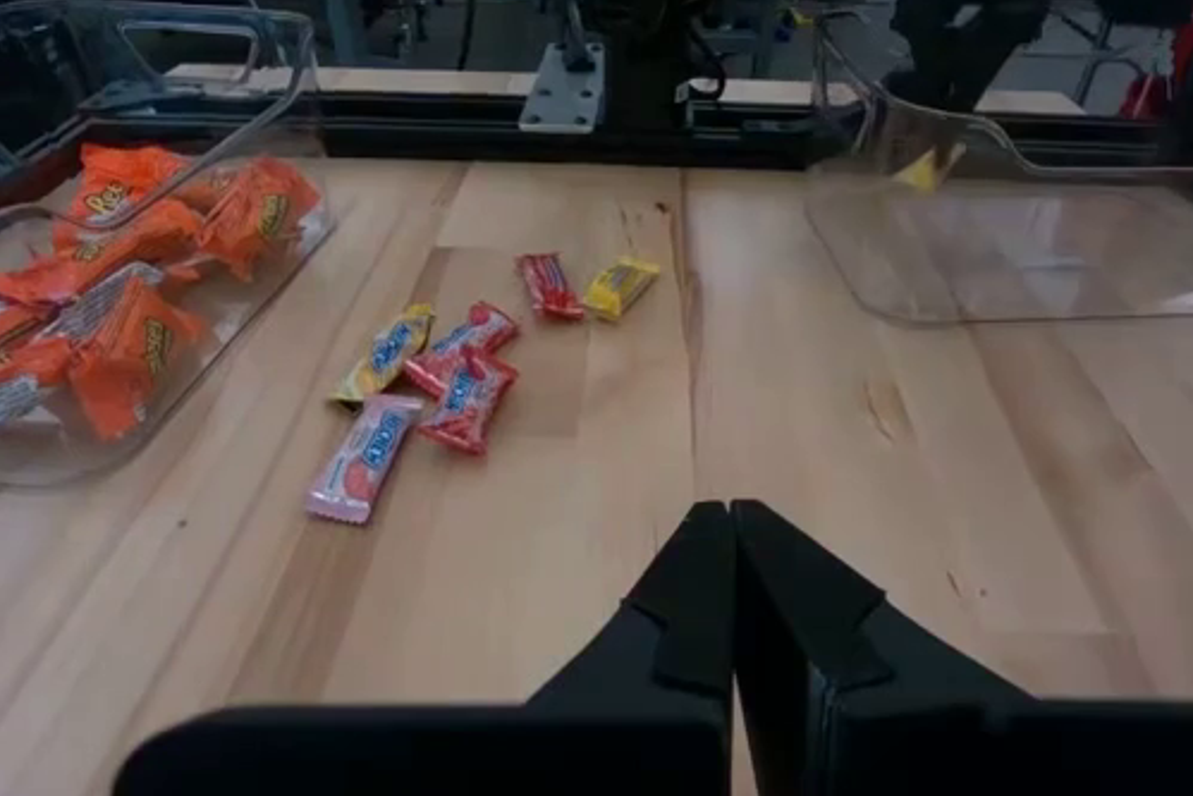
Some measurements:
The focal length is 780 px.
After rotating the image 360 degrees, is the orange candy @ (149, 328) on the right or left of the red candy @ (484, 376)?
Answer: Left
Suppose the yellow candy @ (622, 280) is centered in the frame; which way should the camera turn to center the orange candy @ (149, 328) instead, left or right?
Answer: Left
